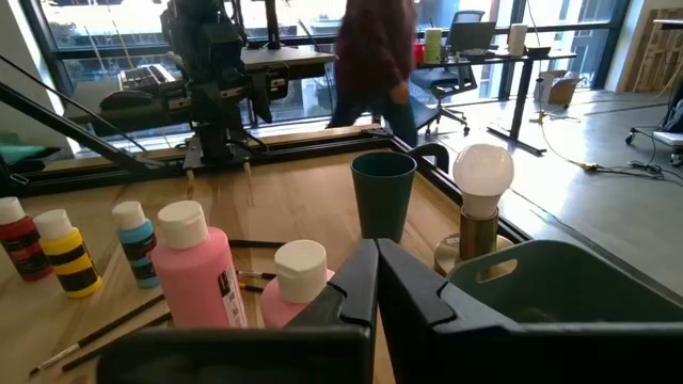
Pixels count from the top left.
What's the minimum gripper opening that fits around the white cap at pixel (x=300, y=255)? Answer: ~24 millimeters
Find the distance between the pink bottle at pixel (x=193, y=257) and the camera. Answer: ~222 millimeters
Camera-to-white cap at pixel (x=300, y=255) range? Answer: ~177 millimeters
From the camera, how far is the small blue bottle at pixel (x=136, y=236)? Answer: ~364 millimeters
